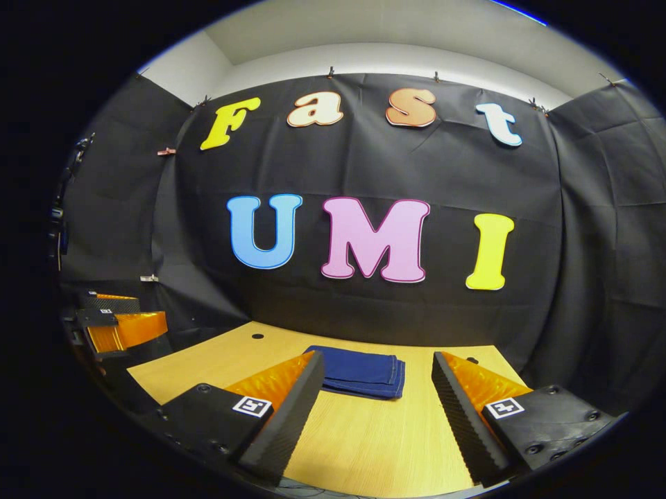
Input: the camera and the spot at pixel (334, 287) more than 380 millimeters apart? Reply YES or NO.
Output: YES
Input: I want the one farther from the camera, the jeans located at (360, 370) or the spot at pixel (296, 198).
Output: spot at pixel (296, 198)
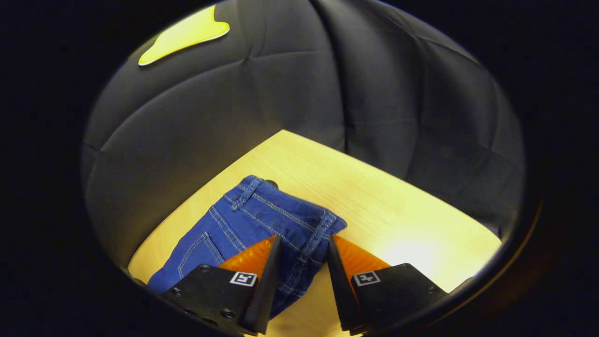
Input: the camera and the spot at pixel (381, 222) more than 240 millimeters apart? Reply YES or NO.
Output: NO
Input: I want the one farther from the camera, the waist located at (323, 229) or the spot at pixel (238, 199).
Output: spot at pixel (238, 199)
